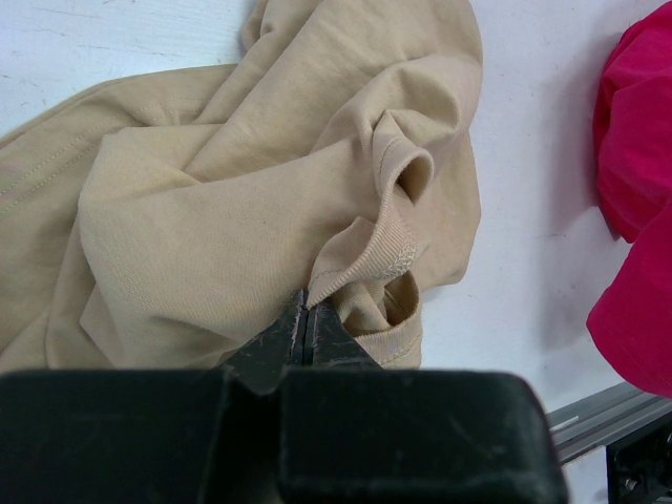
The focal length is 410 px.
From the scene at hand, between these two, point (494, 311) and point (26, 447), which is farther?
point (494, 311)

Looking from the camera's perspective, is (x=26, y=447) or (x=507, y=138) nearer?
(x=26, y=447)

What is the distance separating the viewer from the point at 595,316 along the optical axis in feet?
1.010

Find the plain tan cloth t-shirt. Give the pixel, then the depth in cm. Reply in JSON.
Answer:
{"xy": [231, 210], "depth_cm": 17.0}

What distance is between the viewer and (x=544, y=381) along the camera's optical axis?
1.180 ft

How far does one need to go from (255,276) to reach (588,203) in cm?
37.3

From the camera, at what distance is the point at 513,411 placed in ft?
0.108

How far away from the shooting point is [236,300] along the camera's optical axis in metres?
0.161

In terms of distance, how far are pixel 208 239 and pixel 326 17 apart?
0.133 metres

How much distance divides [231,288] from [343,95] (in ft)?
0.391

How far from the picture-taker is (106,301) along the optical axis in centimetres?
16.4

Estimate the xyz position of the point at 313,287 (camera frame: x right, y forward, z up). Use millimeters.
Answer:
(-5, 136, -10)

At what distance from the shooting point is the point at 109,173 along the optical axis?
0.182 m

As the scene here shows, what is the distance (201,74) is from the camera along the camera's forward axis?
237 millimetres

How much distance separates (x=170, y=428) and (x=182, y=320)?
139 mm

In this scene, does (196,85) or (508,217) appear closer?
(196,85)

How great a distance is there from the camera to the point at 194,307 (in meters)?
0.161

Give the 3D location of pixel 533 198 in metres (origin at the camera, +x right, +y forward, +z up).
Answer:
(0.182, 0.363, 0.050)
